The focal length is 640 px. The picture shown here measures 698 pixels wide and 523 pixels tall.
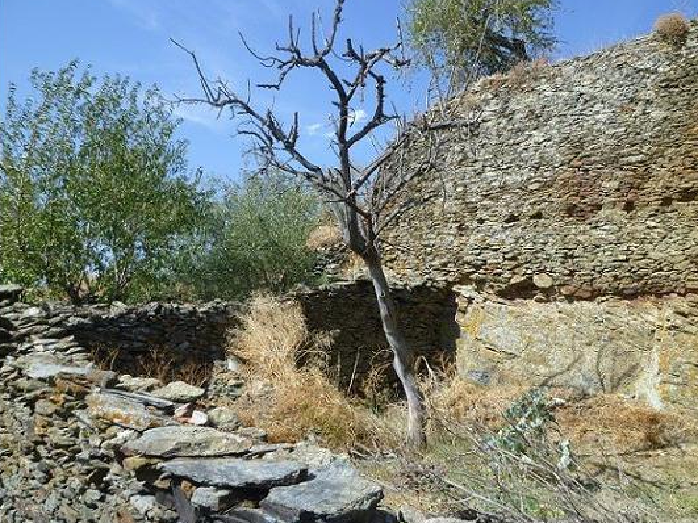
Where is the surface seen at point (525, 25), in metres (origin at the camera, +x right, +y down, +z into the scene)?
(1.53, -2.04, 5.52)

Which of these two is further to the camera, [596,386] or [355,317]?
[355,317]

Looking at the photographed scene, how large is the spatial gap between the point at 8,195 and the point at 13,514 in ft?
9.43

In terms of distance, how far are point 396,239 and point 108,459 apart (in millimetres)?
4212

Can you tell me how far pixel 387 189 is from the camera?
4.01 meters

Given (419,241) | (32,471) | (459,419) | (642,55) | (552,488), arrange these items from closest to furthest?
(552,488), (32,471), (459,419), (642,55), (419,241)

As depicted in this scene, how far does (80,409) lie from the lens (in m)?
2.92

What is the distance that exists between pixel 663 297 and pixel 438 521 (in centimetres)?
341

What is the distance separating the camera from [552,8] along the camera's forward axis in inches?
204

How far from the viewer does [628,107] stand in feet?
16.2

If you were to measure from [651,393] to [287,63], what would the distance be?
10.9 feet

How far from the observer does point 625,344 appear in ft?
15.6

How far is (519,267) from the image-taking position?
219 inches

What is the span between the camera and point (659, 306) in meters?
4.63

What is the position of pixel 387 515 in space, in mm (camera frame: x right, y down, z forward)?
(114, 759, 1916)

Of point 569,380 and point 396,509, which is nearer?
point 396,509

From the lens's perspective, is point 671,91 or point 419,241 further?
point 419,241

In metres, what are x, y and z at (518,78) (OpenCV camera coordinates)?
(1.54, -1.67, 5.79)

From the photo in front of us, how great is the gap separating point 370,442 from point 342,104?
1921 mm

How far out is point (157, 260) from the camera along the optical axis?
238 inches

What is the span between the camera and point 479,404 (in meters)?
4.49

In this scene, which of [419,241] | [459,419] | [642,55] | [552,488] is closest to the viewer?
[552,488]

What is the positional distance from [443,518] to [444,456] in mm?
1404
